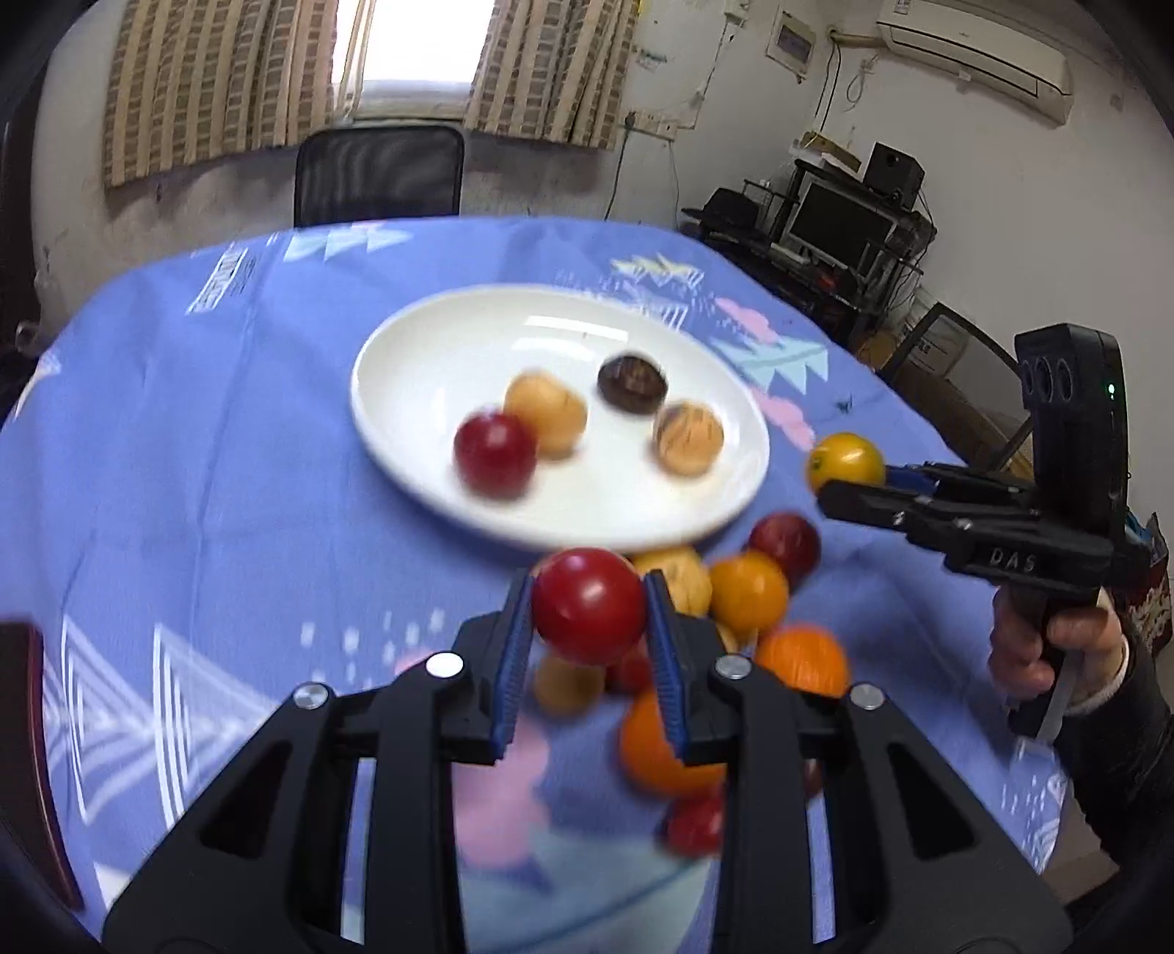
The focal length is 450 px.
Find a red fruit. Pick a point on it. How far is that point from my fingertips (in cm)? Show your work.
Where the fingertips would meet: at (585, 583), depth ≈ 13.1 cm
Red fruit: at (495, 448), depth ≈ 19.8 cm
Forward = object depth - fingertip depth = 19.8 - 13.1 = 6.7 cm
Right of the fingertips ≈ -4.0 cm
Down from the fingertips ≈ -4.3 cm
Straight-line distance = √(forward² + right² + down²) = √(6.7² + (-4.0)² + (-4.3)²) = 8.9 cm
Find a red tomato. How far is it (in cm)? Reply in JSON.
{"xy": [784, 538], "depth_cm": 21.2}
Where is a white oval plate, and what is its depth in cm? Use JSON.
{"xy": [442, 359], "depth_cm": 29.3}
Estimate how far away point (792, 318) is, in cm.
50.6
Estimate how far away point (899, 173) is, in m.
1.050
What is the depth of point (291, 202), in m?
0.891
